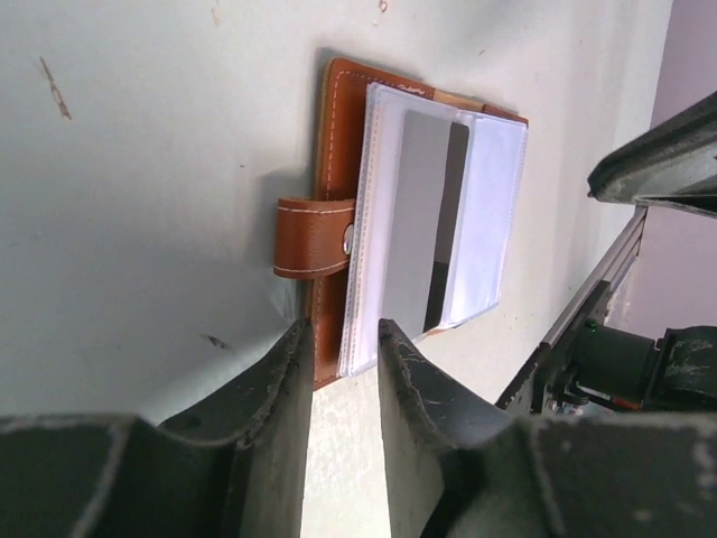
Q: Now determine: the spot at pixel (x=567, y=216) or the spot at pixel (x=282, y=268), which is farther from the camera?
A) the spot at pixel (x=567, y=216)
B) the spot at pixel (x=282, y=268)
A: A
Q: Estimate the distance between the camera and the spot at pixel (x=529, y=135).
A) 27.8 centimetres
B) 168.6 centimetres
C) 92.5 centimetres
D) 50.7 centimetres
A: A
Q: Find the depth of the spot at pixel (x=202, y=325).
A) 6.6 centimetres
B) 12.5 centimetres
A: B
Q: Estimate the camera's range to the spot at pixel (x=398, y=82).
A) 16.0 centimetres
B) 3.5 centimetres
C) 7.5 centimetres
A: A
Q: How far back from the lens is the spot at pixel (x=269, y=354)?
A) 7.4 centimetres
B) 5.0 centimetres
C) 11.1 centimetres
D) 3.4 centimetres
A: C
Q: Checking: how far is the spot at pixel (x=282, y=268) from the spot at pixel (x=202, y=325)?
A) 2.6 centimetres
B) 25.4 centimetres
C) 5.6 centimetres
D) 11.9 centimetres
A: A
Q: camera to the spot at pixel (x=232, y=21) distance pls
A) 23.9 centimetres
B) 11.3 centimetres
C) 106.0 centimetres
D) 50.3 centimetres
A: B
